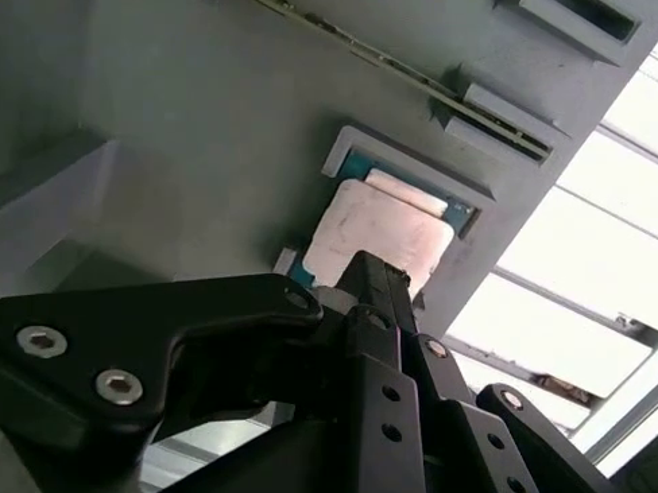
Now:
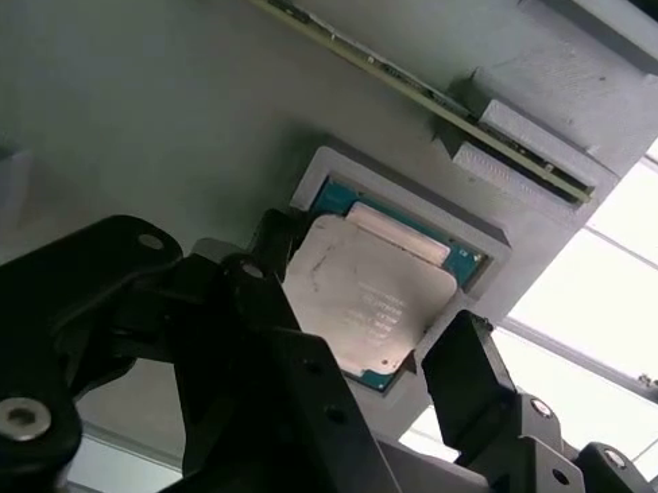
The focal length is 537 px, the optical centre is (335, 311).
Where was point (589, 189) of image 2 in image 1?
[550, 149]
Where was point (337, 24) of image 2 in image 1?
[354, 32]
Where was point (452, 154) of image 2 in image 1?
[444, 126]
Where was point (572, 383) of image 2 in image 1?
[557, 321]
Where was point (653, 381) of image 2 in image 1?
[628, 321]
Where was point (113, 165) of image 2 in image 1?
[182, 148]
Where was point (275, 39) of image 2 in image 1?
[307, 45]
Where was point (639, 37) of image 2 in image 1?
[577, 32]
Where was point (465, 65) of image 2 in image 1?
[454, 59]
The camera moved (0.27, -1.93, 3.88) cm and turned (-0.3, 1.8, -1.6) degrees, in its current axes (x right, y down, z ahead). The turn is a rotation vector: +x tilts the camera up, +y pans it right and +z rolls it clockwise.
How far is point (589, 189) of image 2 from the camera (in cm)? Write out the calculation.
Same point in image 1: (550, 149)
Lens distortion: small
Without the rotation = (550, 149) rotated by (0.3, -1.8, 1.6) degrees = (535, 154)
Parallax in x = 535 − 589 = -54 px
Pixels from centre = 535 − 335 = 200 px
Depth = (focal length × move right − pixels from centre × move ahead) ÷ parallax = (537 × 0.27 − 200 × 3.88) ÷ (-54) = (144.99 − 776) ÷ (-54) = -631.01 ÷ (-54) = 11.7 cm
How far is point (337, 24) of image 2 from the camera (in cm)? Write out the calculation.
Same point in image 1: (354, 32)
Lens distortion: small
Without the rotation = (354, 32) rotated by (0.3, -1.8, 1.6) degrees = (345, 29)
Parallax in x = 345 − 337 = 8 px, too small to triangulate
Depth by eye ≈ 12.4 cm
